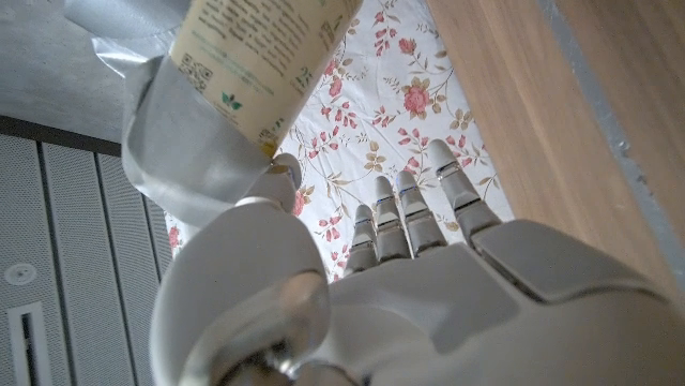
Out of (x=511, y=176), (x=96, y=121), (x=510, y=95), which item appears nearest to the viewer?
(x=510, y=95)

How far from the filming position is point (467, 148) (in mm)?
502

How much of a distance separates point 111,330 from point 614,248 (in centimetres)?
159.7

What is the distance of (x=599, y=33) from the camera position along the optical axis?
20.4 cm

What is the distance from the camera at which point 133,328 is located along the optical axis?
1.129 meters

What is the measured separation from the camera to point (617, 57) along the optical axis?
199mm

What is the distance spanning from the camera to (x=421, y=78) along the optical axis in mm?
541

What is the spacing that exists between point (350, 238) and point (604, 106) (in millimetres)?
424

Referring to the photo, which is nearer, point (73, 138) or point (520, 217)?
point (520, 217)

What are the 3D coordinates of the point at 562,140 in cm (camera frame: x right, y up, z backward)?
(26.9, 6.3, -28.4)

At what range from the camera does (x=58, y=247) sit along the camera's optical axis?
97.8 centimetres

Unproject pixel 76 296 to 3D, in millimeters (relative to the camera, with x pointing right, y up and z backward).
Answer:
(-1073, -369, -980)

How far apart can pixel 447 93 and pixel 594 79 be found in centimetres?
31.7

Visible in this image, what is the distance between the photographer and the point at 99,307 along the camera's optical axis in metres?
1.034

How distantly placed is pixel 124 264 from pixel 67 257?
209mm

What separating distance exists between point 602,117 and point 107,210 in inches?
66.77

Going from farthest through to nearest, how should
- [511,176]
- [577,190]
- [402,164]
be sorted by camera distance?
1. [402,164]
2. [511,176]
3. [577,190]

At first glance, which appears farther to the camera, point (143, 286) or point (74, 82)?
point (143, 286)

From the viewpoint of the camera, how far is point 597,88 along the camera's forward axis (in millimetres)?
222

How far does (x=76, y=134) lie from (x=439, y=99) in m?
1.646

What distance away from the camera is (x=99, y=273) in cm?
107.0

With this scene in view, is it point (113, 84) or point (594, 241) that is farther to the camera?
point (113, 84)

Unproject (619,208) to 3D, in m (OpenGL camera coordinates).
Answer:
(0.286, -0.009, -0.242)
